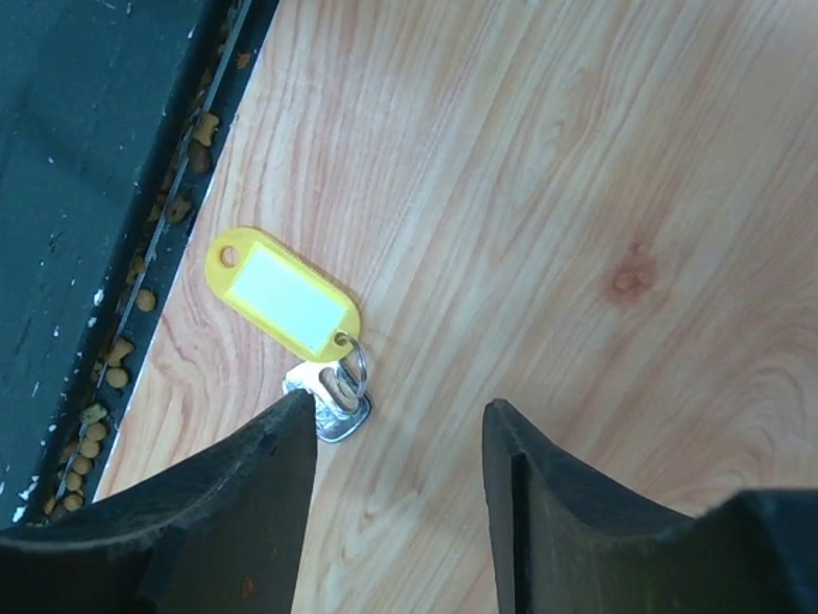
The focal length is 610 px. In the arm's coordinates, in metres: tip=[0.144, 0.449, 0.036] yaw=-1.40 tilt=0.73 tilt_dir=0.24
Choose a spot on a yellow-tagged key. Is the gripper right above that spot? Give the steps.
Yellow-tagged key: at (275, 290)
Where the gripper would land: (406, 386)
Offset right in the image: about -0.036 m
Offset up in the image: about 0.027 m
Image right, in the arm's axes = (cos(yaw), sin(yaw)) = (cos(-1.40), sin(-1.40)) = (0.170, -0.985)
Image up, in the arm's axes = (-sin(yaw), cos(yaw)) = (0.985, 0.170)
Move = offset right * image right + offset up * image up = -0.036 * (0.170, -0.985) + 0.027 * (0.985, 0.170) = (0.020, 0.040) m
New position = tip + move = (0.144, 0.449) + (0.020, 0.040) = (0.164, 0.489) m
Length of the move = sqrt(0.020^2 + 0.040^2) = 0.045 m
Lined up (within 0.02 m)? 0.045 >= 0.02, so no
